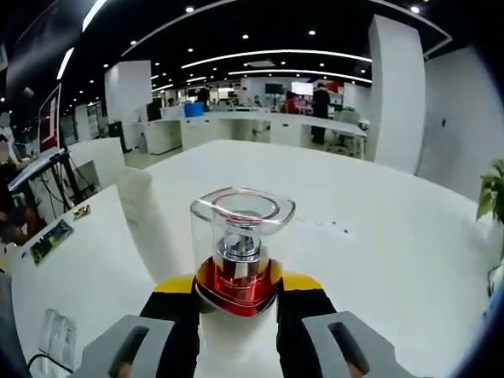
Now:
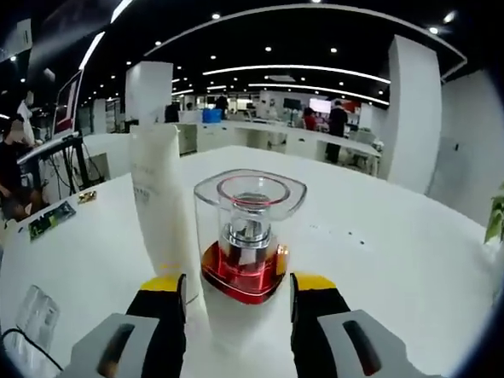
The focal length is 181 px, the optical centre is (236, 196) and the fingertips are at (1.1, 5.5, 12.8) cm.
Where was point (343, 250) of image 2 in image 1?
[330, 241]
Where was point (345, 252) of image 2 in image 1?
[332, 242]
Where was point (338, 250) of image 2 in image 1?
[325, 241]
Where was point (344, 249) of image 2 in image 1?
[330, 240]
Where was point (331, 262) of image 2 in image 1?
[318, 253]
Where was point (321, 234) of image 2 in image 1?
[306, 227]
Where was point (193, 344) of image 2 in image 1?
[203, 349]
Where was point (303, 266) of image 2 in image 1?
[289, 265]
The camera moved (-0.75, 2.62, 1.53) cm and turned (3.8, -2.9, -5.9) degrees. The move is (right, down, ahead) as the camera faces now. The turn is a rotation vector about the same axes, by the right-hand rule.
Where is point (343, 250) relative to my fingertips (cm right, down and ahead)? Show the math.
Match in image 1: (330, 241)
Lens distortion: too large to triangulate
Depth: about 27.2 cm
Right of the camera: about 19.0 cm
Down from the camera: about 9.7 cm
Offset = (right, down, depth) - fingertips = (19.0, 9.7, 27.2) - (1.1, 5.5, 12.8) = (17.9, 4.2, 14.4) cm
Between the fingers? no
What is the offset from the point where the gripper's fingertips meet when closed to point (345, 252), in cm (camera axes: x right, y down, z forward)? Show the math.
Match in image 1: (332, 242)
Lens distortion: too large to triangulate
Depth: about 26.6 cm
Right of the camera: about 19.2 cm
Down from the camera: about 9.9 cm
Offset = (right, down, depth) - fingertips = (19.2, 9.9, 26.6) - (1.1, 5.5, 12.8) = (18.1, 4.4, 13.8) cm
Between the fingers? no
